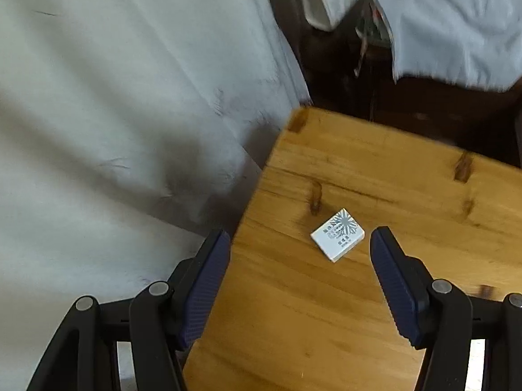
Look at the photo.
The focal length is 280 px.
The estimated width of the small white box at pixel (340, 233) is 4 centimetres.
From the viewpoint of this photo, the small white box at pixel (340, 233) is 25 centimetres away.
